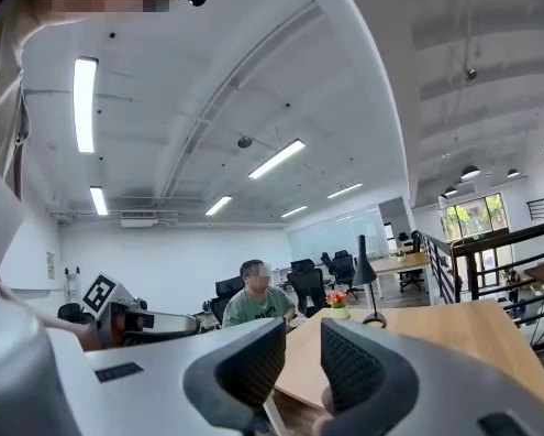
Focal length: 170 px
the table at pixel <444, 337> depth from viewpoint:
33.8 cm
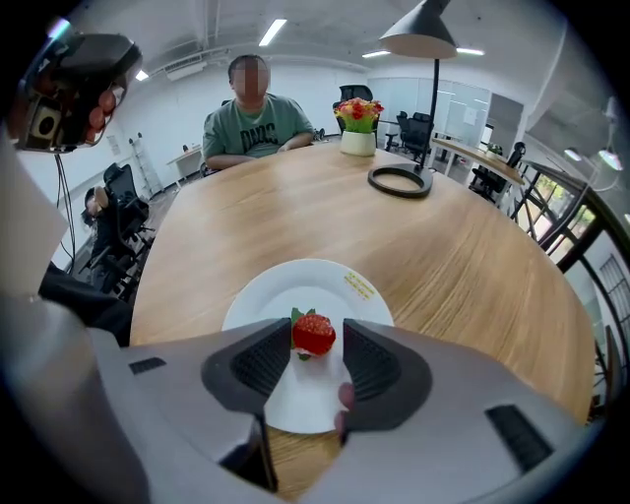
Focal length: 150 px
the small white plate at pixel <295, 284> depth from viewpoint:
14.8 cm
